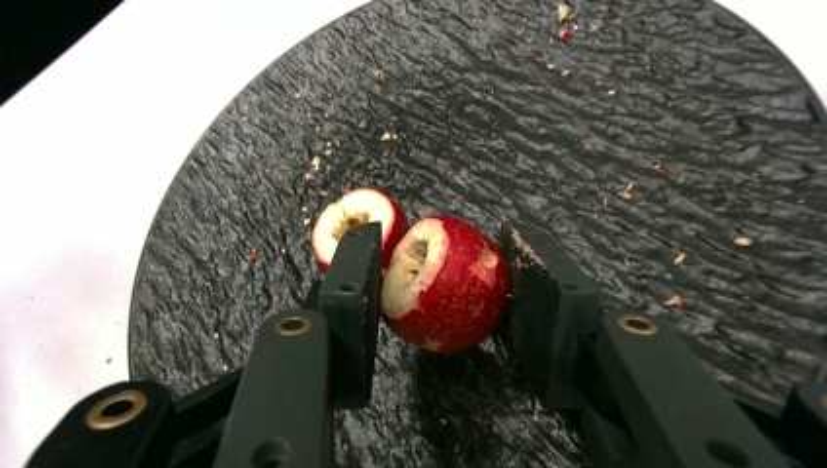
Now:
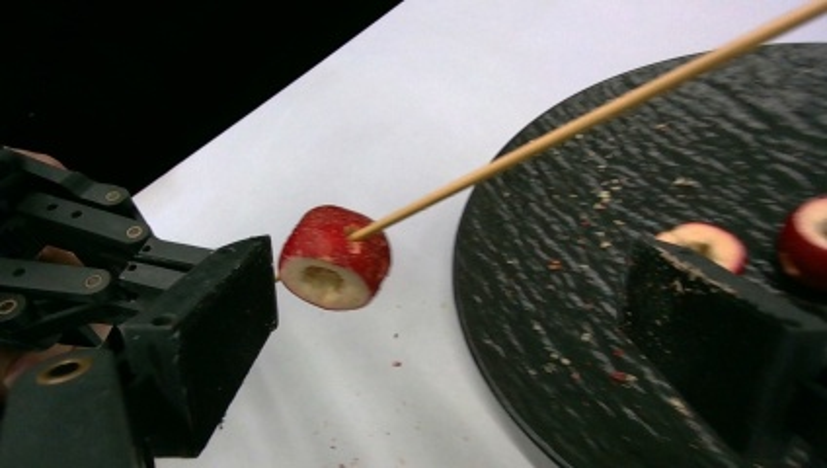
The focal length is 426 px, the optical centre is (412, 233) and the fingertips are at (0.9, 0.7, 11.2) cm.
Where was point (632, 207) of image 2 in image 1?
[341, 173]
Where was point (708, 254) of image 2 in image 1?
[368, 222]
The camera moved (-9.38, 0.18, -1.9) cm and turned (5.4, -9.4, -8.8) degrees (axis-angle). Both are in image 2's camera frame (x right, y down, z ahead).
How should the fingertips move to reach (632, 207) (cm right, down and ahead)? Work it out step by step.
Match in image 1: (341, 173)
Lens distortion: small
Without the rotation = (341, 173) rotated by (-5.4, 9.4, 8.8) degrees = (418, 209)
Parallax in x = 418 − 632 = -214 px
Pixels from centre = 418 − 412 = 6 px
Depth = (focal length × move right − pixels from centre × move ahead) / parallax = (426 × (-9.38) − 6 × (-1.9)) / (-214) = (-3995.88 − (-11.4)) / (-214) = -3984.48 / (-214) = 18.6 cm
Right of the camera = (x − centre x) × depth / focal length = (632 − 412) × 18.6 / 426 = 9.6 cm
Down from the camera = (y − centre y) × depth / focal length = (207 − 233) × 18.6 / 426 = -1.1 cm
Offset = (right, down, depth) − fingertips = (9.6, -1.1, 18.6) − (0.9, 0.7, 11.2) = (8.7, -1.8, 7.4) cm
Between the fingers? no
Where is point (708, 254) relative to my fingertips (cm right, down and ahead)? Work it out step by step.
Match in image 1: (368, 222)
Lens distortion: small
Without the rotation = (368, 222) rotated by (-5.4, 9.4, 8.8) degrees = (437, 261)
Parallax in x = 437 − 708 = -271 px
Pixels from centre = 437 − 412 = 25 px
Depth = (focal length × move right − pixels from centre × move ahead) / parallax = (426 × (-9.38) − 25 × (-1.9)) / (-271) = (-3995.88 − (-47.5)) / (-271) = -3948.38 / (-271) = 14.6 cm
Right of the camera ≈ 10.3 cm
Down from the camera ≈ 0.7 cm
Offset = (right, down, depth) − fingertips = (10.3, 0.7, 14.6) − (0.9, 0.7, 11.2) = (9.4, 0.0, 3.4) cm
Between the fingers? no
